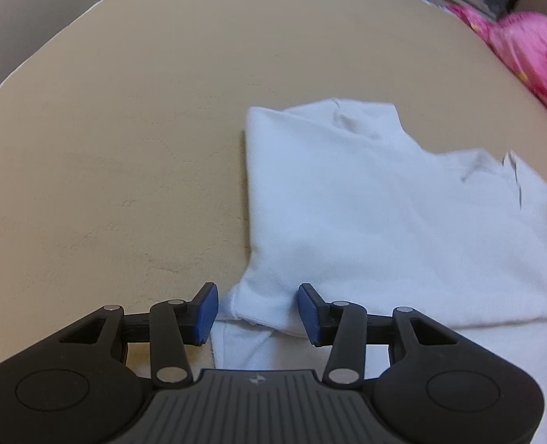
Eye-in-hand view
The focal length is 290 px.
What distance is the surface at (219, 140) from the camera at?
255 millimetres
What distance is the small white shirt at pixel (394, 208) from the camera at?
212 millimetres
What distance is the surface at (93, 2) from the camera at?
1214 millimetres
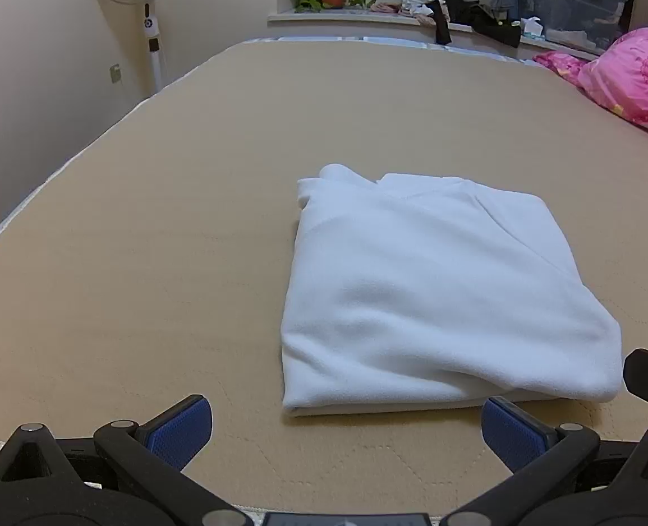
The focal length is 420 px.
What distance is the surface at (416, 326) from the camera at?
306 millimetres
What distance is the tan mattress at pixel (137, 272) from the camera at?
415 millimetres
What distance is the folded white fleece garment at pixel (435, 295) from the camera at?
318 millimetres
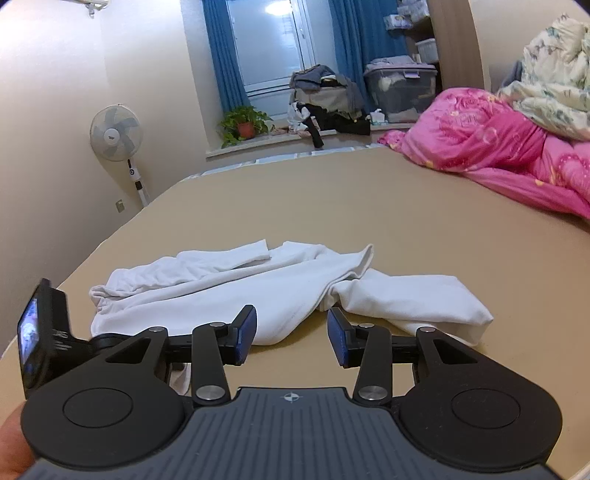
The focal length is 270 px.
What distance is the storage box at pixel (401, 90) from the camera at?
1837 millimetres
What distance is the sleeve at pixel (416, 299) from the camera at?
338 millimetres
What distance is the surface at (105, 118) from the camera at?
1575 millimetres
